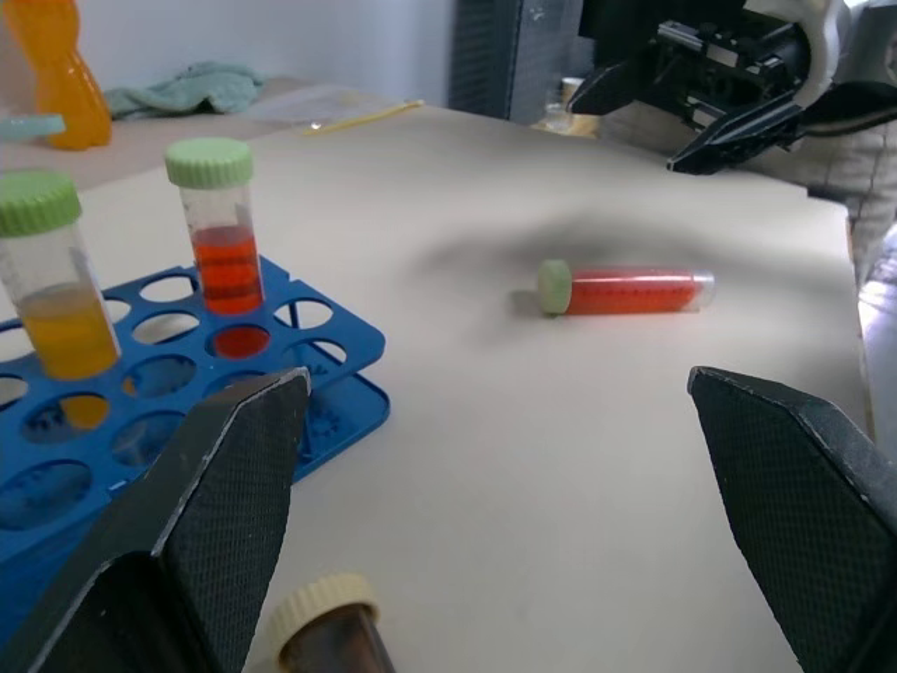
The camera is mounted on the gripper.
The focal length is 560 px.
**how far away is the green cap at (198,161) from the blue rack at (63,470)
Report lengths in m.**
0.119 metres

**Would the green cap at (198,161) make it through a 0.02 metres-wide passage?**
No

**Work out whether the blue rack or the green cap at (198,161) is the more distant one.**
The green cap

